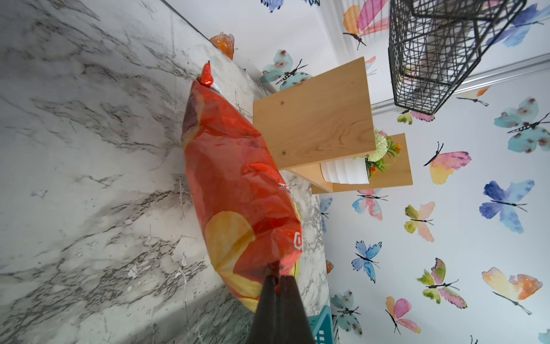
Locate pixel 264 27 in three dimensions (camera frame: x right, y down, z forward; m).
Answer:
(-0.023, -0.238, 0.333)

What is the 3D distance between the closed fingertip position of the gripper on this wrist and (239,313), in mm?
265

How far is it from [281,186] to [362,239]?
72.0 centimetres

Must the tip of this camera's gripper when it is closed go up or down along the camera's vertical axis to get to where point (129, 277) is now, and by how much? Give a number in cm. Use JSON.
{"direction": "down", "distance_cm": 4.0}

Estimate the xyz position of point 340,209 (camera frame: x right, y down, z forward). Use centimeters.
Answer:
(25.3, 12.8, 78.1)

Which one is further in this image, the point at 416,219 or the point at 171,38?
the point at 416,219

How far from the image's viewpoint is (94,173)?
0.167 metres

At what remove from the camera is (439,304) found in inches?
24.30

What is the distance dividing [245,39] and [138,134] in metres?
0.256

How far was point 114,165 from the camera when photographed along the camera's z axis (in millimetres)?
181

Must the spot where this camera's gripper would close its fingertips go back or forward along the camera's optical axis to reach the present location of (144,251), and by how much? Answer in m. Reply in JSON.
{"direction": "forward", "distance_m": 0.100}

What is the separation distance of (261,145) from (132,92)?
16.1 cm

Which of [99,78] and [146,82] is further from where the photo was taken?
[146,82]

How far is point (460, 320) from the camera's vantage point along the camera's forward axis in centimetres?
59.0

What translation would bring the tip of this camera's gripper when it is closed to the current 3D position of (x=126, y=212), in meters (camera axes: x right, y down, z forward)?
(-0.145, -0.017, 0.090)

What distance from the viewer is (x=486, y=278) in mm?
569

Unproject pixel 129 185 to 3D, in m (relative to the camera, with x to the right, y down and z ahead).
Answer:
(-0.146, 0.009, 0.190)

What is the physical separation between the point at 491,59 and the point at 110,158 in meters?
0.859

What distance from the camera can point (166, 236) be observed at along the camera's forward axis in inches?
8.51

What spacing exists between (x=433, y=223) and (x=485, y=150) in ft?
0.843

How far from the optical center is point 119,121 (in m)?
0.188

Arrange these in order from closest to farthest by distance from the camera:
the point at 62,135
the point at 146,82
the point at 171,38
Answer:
1. the point at 62,135
2. the point at 146,82
3. the point at 171,38

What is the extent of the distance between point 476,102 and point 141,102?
34.47 inches

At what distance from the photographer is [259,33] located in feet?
1.119

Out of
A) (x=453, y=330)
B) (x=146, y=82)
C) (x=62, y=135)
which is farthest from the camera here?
(x=453, y=330)

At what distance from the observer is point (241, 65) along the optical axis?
40.4cm

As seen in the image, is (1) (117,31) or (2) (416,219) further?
(2) (416,219)
